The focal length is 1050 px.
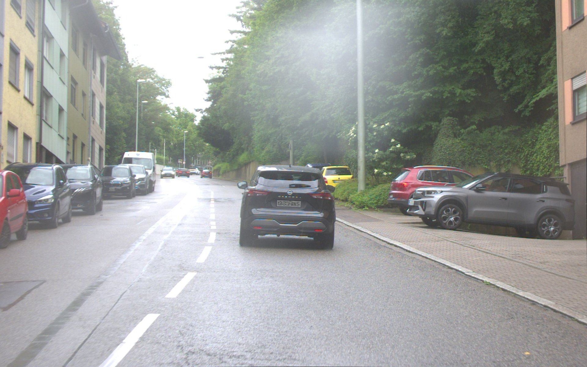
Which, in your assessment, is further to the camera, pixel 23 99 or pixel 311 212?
pixel 23 99

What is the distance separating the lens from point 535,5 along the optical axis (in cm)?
3606

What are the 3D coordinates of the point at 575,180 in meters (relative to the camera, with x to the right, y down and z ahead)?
(7.96, 0.03, 29.31)

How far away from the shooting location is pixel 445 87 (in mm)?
37858

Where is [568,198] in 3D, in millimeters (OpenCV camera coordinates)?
(7160, 468, 27062)

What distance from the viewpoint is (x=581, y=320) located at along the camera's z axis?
1097 cm

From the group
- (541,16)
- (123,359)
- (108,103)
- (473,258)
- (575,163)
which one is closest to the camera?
(123,359)

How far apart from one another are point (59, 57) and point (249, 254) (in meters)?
30.2

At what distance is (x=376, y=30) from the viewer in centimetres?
4209

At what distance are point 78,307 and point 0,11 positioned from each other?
937 inches

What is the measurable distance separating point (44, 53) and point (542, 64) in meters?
19.2

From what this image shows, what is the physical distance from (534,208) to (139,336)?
19.1 metres

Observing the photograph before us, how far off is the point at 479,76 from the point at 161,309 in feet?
95.6

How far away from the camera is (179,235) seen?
22850 millimetres

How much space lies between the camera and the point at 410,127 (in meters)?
38.8

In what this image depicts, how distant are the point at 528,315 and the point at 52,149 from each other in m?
34.9

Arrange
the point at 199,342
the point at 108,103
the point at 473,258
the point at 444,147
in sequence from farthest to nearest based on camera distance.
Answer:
the point at 108,103
the point at 444,147
the point at 473,258
the point at 199,342

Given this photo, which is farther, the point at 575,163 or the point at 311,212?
the point at 575,163

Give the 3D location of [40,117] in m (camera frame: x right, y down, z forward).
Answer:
(-9.79, -2.40, 40.87)

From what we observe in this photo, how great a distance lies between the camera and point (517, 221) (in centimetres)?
2686

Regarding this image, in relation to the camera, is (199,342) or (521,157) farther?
(521,157)

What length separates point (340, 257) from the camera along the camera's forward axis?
18.4m

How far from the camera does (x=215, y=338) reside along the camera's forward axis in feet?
30.6
